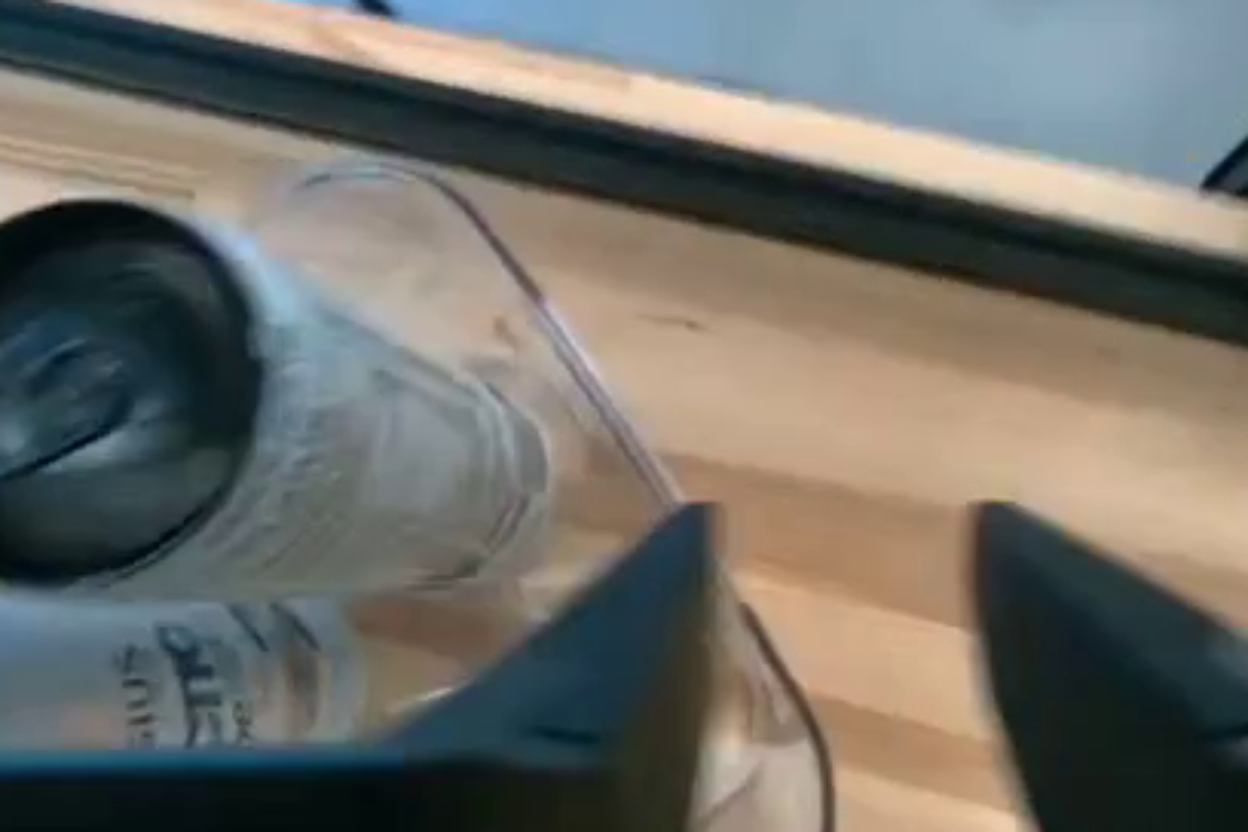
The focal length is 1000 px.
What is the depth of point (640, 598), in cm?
7.9
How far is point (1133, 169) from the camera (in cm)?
120.1
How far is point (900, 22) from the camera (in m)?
1.253
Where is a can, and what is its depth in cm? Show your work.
Position in the image: (172, 442)
Edges: (206, 594), (229, 228)
Size in the image = √((229 − 206)² + (594 − 228)²) = 367 px
True size ≈ 5.1 cm
Depth = focal length × true size / size in the image = 1000 × 5.1 / 367 = 13.9 cm
